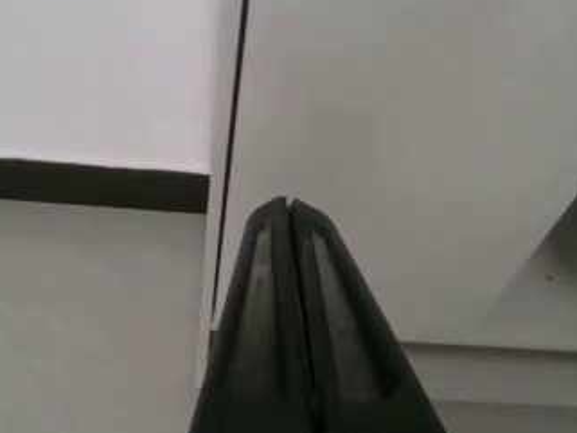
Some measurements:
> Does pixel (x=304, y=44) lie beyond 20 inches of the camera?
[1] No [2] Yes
1
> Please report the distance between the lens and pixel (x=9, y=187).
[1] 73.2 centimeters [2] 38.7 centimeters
1
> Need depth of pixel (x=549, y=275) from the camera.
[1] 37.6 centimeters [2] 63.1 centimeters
2
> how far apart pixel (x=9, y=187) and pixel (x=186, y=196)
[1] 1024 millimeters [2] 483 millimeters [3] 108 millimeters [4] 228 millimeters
4
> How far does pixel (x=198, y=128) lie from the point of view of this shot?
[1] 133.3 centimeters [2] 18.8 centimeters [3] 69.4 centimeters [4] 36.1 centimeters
3
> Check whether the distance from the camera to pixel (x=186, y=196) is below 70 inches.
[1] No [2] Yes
2
